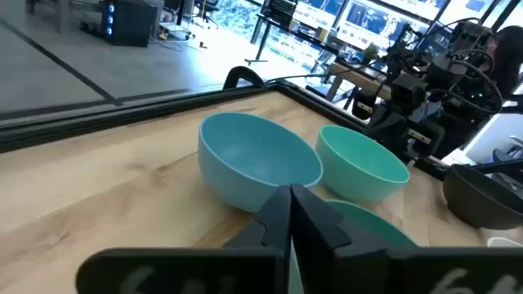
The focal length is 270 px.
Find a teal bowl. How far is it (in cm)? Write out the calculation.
Position in the image: (365, 174)
Opposite edges: (315, 147), (398, 189)
Apparent size = √((398 − 315)² + (189 − 147)²) = 93 px
Physical size ≈ 12.7 cm
Distance from the camera = focal length × physical size ÷ apparent size = 270 × 12.7 ÷ 93 = 36.9 cm
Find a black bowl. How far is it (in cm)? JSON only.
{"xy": [484, 203], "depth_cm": 46.1}
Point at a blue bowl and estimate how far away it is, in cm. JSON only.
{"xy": [257, 158], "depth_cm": 37.0}
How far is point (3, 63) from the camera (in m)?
1.918
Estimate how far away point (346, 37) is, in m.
4.002
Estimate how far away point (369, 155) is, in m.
0.468
